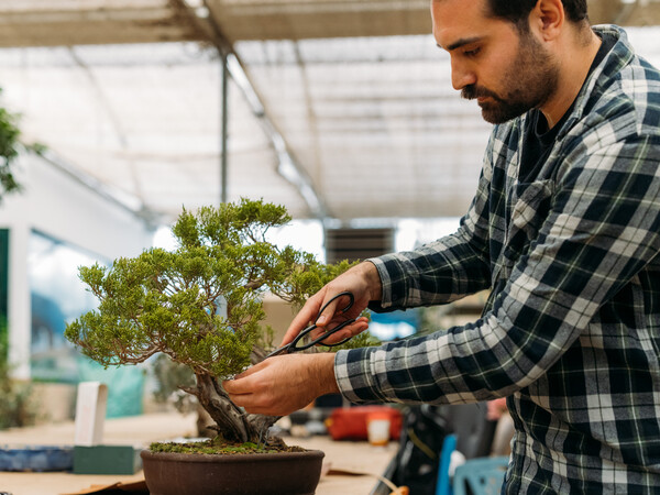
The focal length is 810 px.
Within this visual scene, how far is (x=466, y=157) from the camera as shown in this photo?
33.4 ft

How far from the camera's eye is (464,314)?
10641 mm

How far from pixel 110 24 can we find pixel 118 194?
7.73m

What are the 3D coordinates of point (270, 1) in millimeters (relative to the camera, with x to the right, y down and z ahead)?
(-415, -1702, 5625)

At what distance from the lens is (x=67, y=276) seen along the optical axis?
39.3ft

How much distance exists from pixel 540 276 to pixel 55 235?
448 inches

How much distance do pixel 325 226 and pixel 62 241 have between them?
443 centimetres

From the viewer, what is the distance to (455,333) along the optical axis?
96cm

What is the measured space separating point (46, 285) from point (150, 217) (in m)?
3.73

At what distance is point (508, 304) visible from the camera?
36.5 inches

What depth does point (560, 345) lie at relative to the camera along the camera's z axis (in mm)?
902

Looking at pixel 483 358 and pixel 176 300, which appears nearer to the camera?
pixel 483 358

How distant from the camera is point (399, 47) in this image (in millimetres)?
6629

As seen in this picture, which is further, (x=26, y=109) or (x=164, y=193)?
(x=164, y=193)

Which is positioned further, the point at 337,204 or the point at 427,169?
the point at 337,204

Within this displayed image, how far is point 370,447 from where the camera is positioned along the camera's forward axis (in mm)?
3004

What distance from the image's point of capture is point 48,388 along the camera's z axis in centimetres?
686

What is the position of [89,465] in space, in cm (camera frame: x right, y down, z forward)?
(-55, 50, 188)

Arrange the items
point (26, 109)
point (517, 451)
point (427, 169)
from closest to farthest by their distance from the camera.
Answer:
1. point (517, 451)
2. point (26, 109)
3. point (427, 169)

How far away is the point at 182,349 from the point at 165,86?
24.5ft

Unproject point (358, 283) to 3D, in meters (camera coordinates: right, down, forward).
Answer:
(0.04, 0.05, 1.18)

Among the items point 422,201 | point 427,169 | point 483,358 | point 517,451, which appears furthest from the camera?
point 422,201

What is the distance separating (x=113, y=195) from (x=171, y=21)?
803cm
